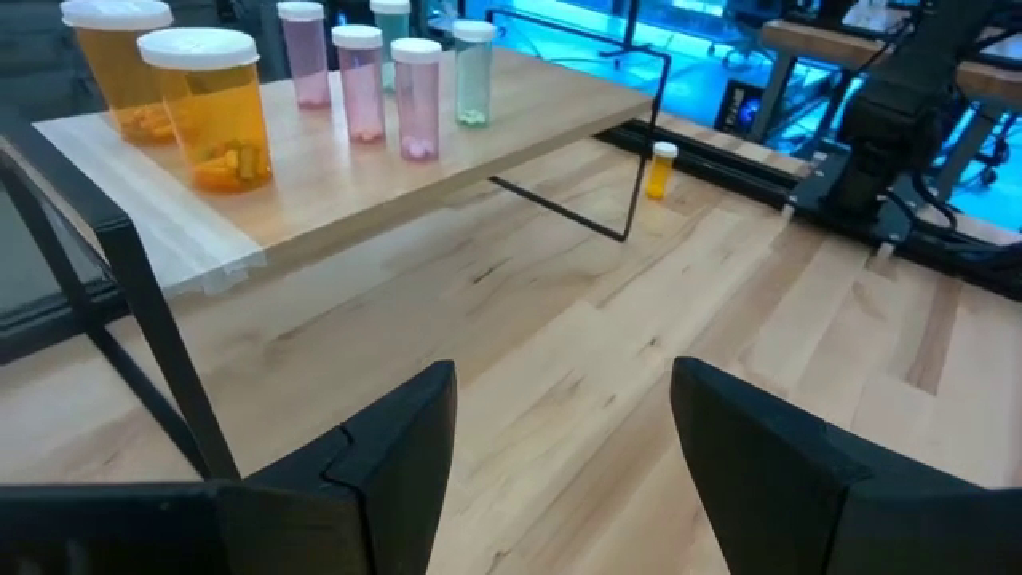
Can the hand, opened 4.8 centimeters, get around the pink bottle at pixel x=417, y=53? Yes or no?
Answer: yes
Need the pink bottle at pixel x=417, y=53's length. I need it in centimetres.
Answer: 6.4 centimeters
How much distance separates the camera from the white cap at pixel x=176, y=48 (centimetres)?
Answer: 21.5 centimeters
